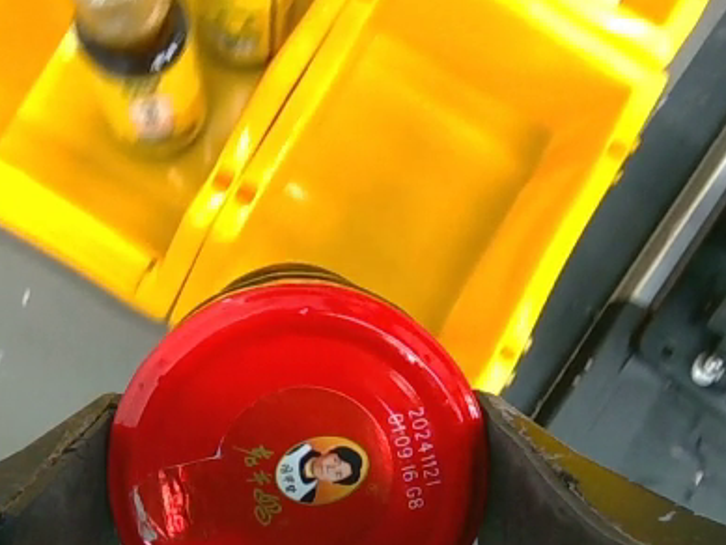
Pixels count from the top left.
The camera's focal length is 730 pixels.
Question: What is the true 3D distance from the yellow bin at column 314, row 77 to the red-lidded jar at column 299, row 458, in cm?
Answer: 18.1 cm.

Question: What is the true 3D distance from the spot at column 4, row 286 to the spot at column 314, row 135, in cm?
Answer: 15.8 cm.

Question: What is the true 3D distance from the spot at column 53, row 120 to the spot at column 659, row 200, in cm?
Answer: 30.1 cm.

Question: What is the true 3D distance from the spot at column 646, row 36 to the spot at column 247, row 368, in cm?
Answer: 23.9 cm.

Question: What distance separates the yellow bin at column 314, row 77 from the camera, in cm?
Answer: 26.7 cm.

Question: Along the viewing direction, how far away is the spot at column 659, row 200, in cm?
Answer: 39.0 cm.

